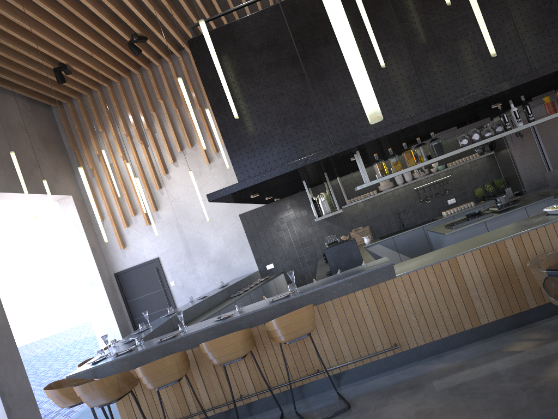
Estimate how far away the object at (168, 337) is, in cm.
522.7
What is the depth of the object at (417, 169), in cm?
743.8
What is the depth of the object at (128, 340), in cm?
618.0
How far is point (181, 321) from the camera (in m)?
5.222
